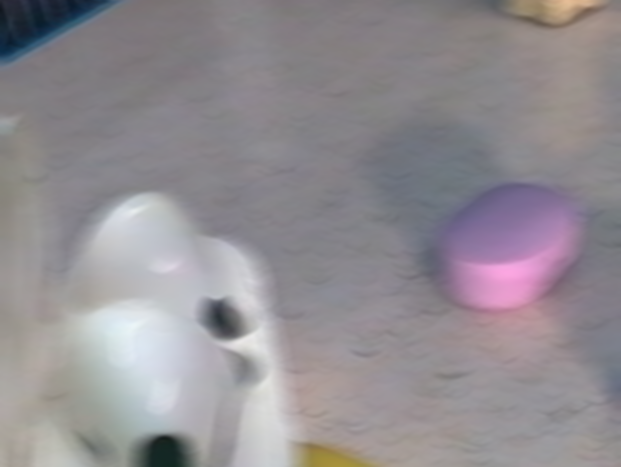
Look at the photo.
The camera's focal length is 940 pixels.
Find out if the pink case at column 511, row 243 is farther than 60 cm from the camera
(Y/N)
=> N
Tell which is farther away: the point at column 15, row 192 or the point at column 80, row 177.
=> When the point at column 15, row 192 and the point at column 80, row 177 are compared by camera distance, the farther is the point at column 80, row 177.
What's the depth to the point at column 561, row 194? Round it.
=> Judging by eye, the point at column 561, row 194 is 38 cm from the camera.
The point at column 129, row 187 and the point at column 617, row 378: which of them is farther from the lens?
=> Looking at the point at column 129, row 187 and the point at column 617, row 378, the one further back is the point at column 129, row 187.
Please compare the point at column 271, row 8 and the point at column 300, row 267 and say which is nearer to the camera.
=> Of the point at column 271, row 8 and the point at column 300, row 267, the shallower in depth is the point at column 300, row 267.
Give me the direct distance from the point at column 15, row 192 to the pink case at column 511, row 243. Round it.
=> The actual distance between the point at column 15, row 192 and the pink case at column 511, row 243 is close to 29 cm.
